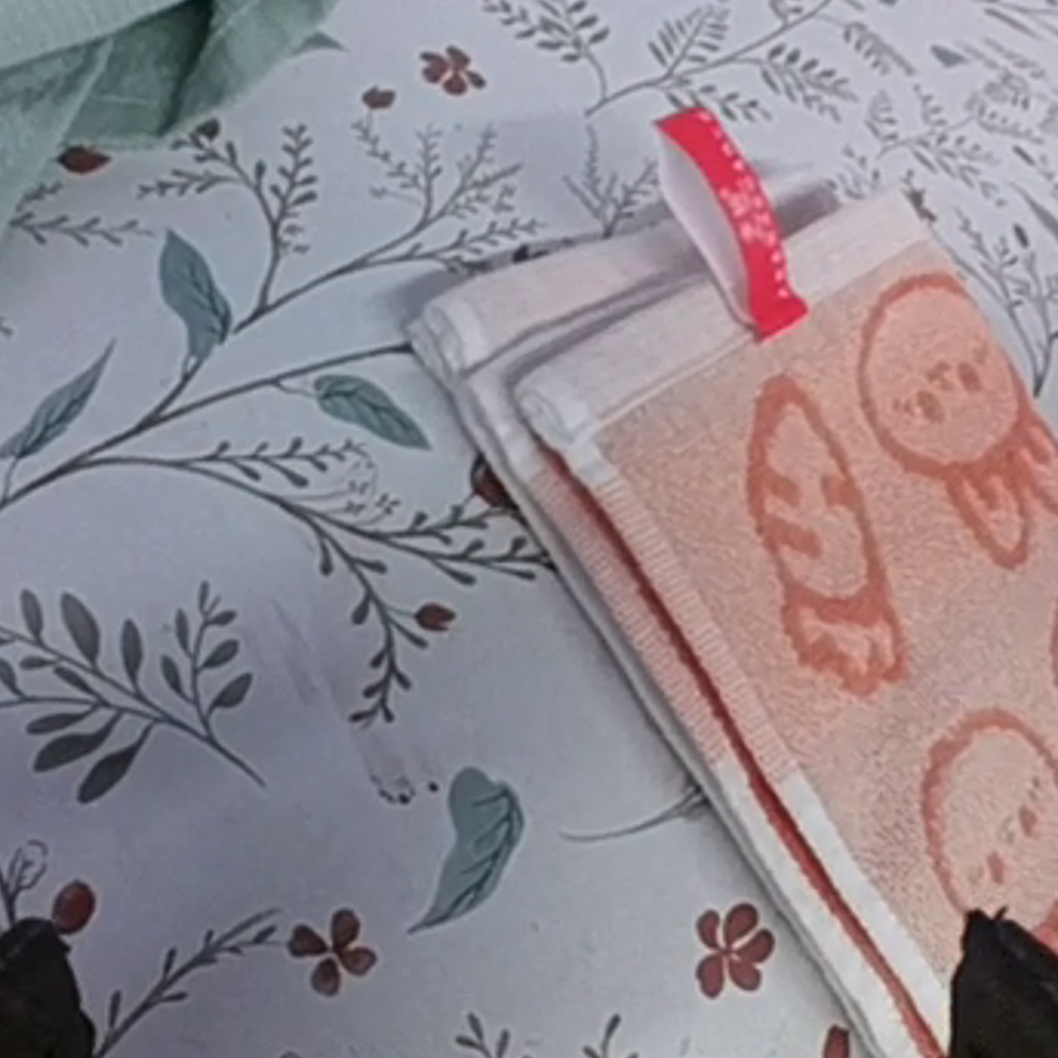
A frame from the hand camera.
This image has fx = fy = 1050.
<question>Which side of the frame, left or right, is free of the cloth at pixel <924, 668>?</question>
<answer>left</answer>
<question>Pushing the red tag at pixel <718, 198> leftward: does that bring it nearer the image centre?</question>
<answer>yes</answer>
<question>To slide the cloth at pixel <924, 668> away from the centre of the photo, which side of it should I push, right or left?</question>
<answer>left</answer>
